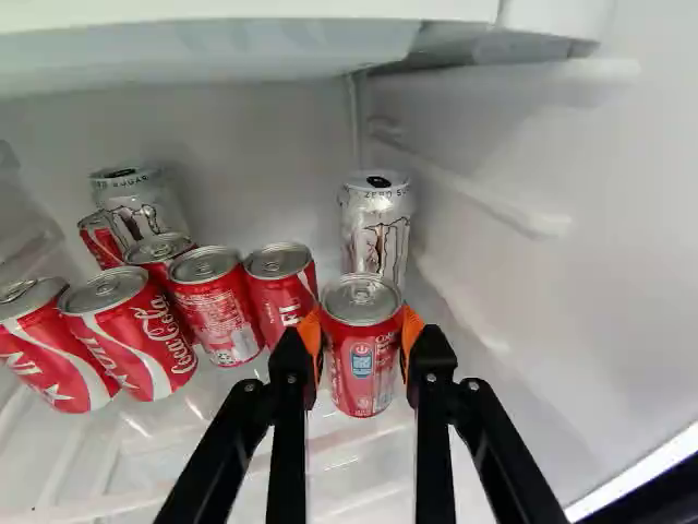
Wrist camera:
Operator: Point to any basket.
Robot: Not in this picture
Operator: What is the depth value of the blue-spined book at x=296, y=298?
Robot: Not in frame
Operator: What's the depth of pixel x=474, y=421 in this frame?
Robot: 111 millimetres
Operator: Let me know the depth of pixel x=527, y=495.
Robot: 80 millimetres
